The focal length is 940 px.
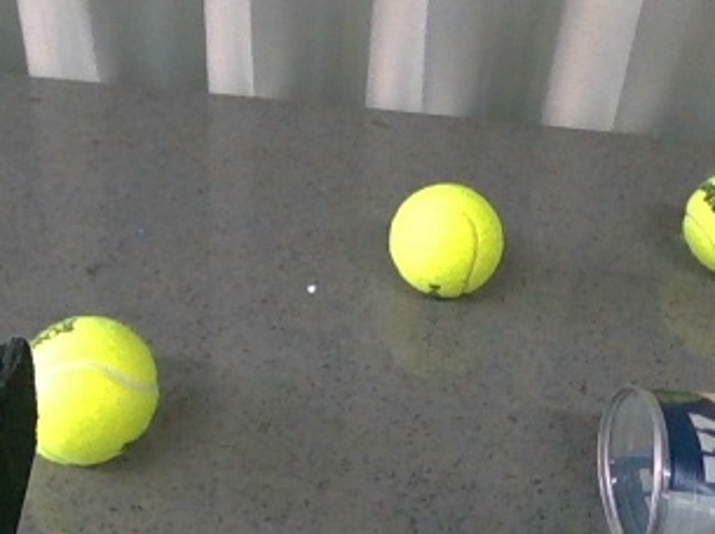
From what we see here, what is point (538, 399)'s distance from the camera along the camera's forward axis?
1.644 ft

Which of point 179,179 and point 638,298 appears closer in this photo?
point 638,298

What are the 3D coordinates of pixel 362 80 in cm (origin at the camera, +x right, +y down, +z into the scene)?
(0.4, -15.2, 75.1)

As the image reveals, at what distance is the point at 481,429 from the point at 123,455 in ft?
0.577

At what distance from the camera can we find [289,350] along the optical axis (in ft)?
1.699

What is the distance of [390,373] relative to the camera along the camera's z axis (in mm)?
509

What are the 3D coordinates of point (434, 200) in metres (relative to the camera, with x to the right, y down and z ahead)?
(0.044, -0.039, 0.542)

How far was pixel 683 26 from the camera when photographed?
69.9cm

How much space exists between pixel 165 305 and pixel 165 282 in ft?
0.075

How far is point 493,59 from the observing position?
28.90 inches

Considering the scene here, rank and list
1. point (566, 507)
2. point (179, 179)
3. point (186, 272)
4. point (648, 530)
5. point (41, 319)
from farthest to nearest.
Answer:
point (179, 179) > point (186, 272) > point (41, 319) > point (566, 507) > point (648, 530)

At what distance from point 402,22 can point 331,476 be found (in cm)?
39.0

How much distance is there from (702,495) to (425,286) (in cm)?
21.1

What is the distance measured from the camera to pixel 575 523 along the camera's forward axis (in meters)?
0.437

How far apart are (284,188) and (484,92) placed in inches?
7.91

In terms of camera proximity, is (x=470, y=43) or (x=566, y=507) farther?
(x=470, y=43)

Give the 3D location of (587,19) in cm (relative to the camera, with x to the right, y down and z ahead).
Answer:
(17.3, -18.7, 69.8)

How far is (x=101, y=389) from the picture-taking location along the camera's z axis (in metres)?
0.412

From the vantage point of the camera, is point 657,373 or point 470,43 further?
point 470,43

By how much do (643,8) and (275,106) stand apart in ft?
0.966

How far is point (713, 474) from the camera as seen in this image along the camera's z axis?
0.379m

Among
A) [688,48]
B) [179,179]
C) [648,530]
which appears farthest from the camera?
[688,48]

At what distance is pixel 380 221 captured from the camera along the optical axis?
2.064ft
